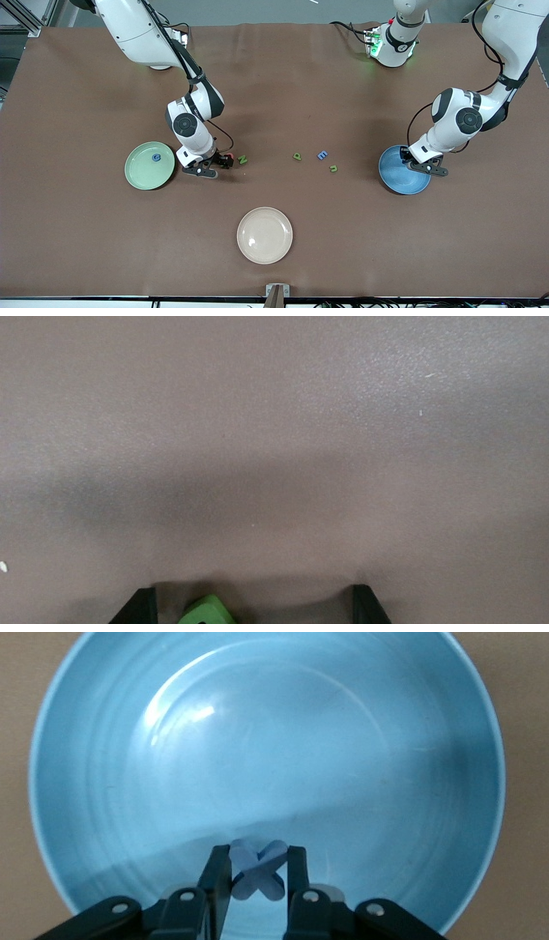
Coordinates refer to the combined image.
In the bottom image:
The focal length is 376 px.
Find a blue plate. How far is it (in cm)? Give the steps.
Position in the image: (75, 689)
Edge pixels: (36, 723), (504, 750)
Size in pixels = √((504 − 36)² + (750 − 723)²) = 469 px
True size ≈ 19.1 cm
Depth = focal length × true size / size in pixels = 376 × 19.1 / 469 = 15.3 cm
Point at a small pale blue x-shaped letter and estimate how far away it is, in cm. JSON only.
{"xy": [259, 868], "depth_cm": 15.4}
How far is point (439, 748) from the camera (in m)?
0.172
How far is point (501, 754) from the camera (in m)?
0.154
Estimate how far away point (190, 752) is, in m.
0.176
